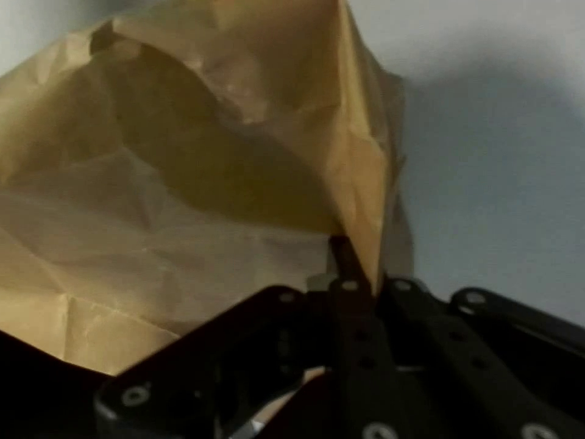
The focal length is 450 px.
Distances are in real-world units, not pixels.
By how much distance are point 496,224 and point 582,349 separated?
0.094 m

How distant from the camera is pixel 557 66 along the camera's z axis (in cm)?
16.4

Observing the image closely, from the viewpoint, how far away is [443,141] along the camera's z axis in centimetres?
18.3

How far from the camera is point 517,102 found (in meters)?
0.172

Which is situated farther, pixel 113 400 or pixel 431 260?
pixel 431 260

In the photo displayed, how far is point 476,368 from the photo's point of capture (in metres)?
0.090

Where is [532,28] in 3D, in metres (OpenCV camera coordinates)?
(0.083, -0.067, 0.162)

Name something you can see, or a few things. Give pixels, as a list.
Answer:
- bag [166, 189]

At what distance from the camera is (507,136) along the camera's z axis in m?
0.177

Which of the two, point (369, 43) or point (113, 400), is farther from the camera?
point (369, 43)

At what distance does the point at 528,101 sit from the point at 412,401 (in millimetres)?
130

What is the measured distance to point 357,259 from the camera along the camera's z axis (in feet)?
0.490

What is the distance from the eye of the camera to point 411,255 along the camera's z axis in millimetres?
203

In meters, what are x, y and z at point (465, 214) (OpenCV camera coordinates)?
(0.072, -0.002, 0.193)

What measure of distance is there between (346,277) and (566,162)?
0.103m

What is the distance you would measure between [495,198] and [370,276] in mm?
80

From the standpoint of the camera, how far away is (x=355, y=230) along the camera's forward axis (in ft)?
0.499

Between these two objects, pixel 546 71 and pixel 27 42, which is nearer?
pixel 546 71
